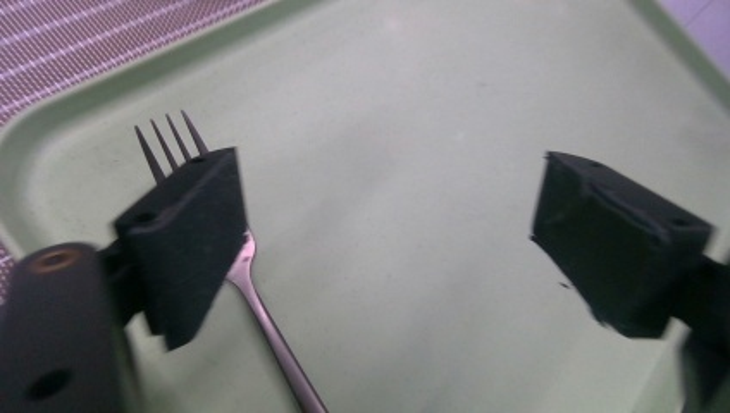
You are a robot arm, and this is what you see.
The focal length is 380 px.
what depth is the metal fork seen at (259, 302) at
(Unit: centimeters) Approx. 14.4 cm.
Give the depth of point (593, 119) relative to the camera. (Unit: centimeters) Approx. 22.8 cm.
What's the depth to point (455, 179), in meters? Approx. 0.186 m.
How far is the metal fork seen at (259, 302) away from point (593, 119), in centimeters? Approx. 21.9 cm.
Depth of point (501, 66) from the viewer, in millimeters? Approx. 218 mm.
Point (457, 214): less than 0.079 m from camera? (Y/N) N.
